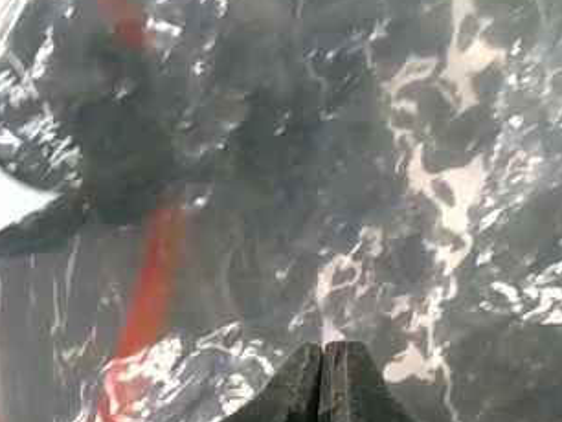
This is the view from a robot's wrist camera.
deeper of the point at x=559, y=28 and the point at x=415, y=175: The point at x=415, y=175.
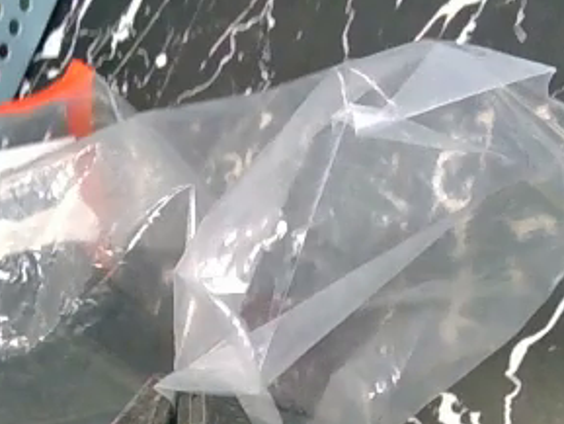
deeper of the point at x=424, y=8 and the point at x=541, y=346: The point at x=424, y=8.
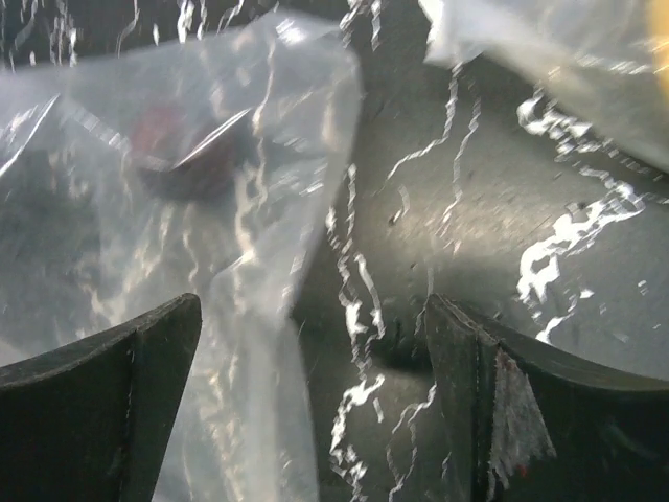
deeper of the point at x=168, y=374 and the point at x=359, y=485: The point at x=359, y=485.
